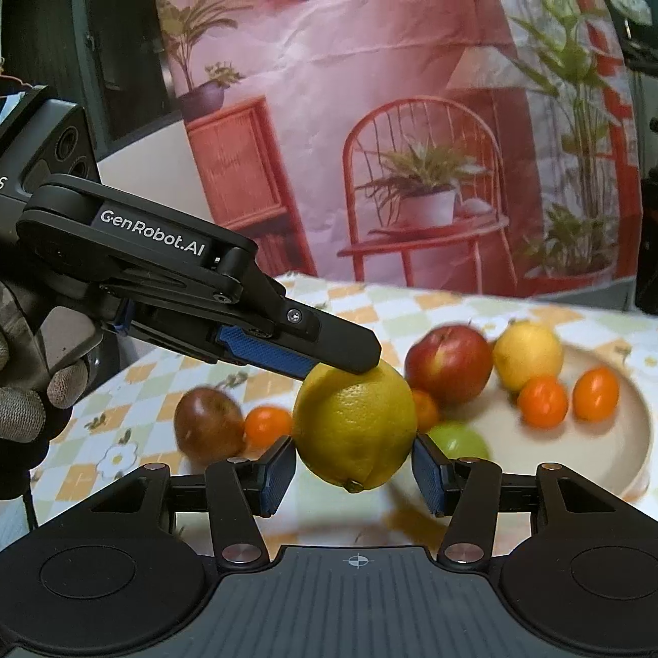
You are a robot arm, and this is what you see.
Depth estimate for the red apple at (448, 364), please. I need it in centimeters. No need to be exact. 26 centimeters.
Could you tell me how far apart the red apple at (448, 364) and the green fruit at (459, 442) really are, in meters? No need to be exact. 0.07 meters.
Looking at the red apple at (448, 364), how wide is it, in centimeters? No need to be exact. 6 centimeters.
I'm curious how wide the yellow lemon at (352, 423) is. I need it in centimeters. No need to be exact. 5 centimeters.
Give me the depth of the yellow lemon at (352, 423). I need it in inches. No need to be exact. 5 inches.
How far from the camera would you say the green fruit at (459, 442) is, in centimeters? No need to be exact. 20 centimeters.
